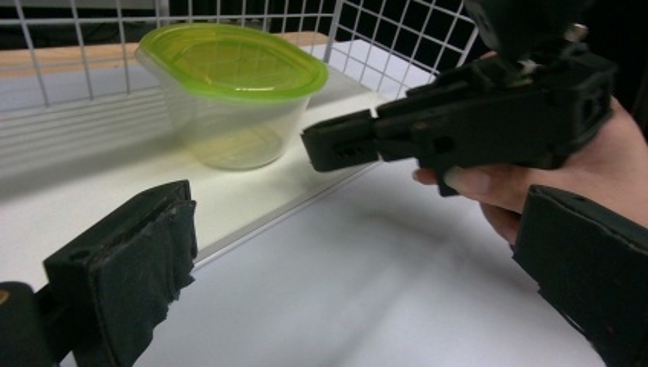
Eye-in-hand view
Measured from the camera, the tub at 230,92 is 16.2 centimeters away.
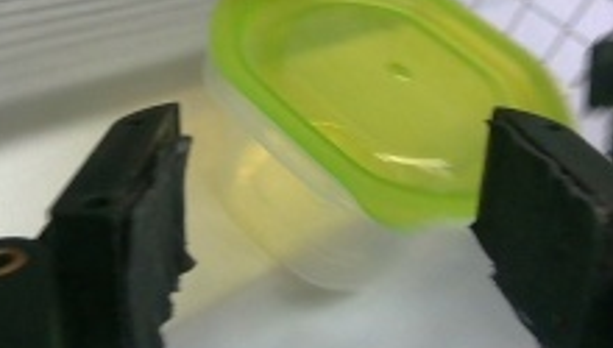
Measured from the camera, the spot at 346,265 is 21.3 centimeters away.
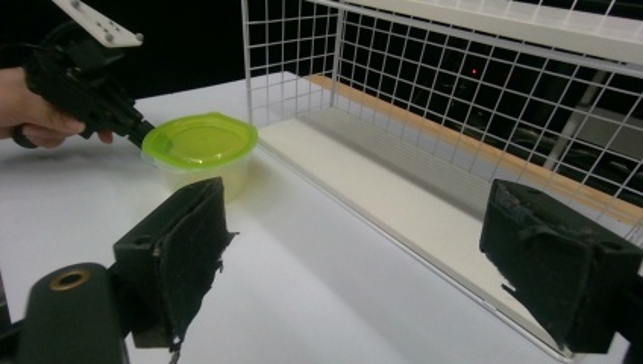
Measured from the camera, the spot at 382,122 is 50.3 centimeters away.
